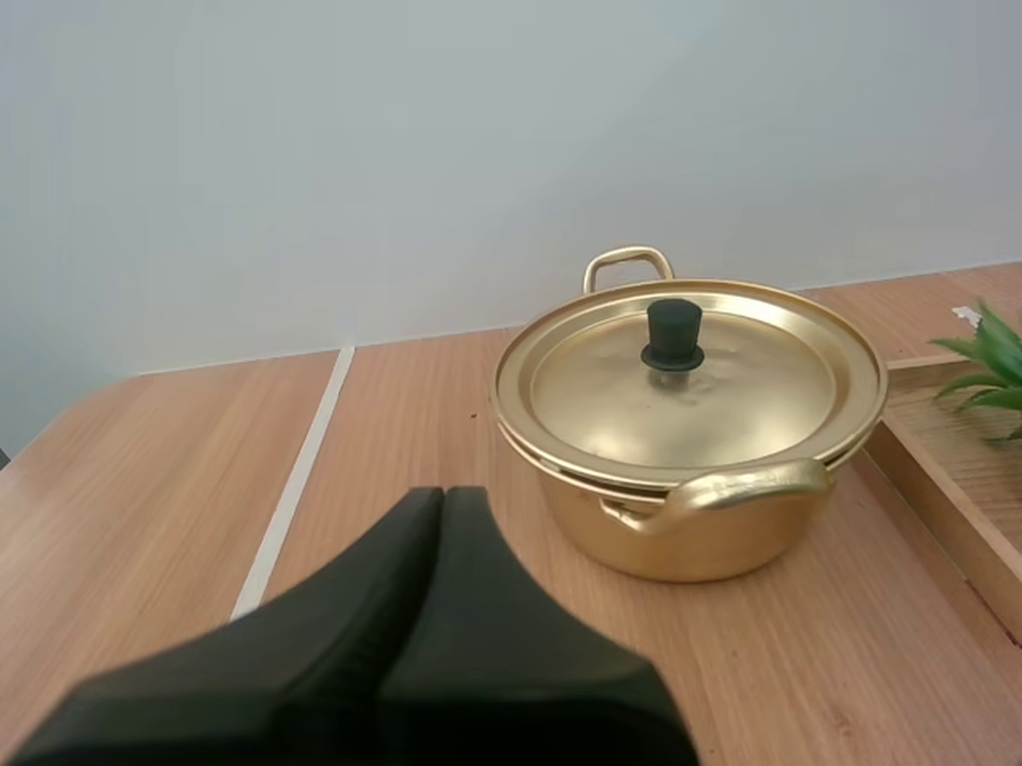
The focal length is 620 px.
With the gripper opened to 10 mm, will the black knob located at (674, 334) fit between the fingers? No.
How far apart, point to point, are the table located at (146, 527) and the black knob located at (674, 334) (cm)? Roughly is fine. The distance is about 30 cm.
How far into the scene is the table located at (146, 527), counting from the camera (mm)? Roughly 343 mm from the viewpoint.
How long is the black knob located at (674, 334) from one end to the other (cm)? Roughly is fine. It's 3 cm long.
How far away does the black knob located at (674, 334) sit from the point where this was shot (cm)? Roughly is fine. Somewhere near 27 cm.
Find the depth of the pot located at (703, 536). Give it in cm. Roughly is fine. I'd say 23 cm.
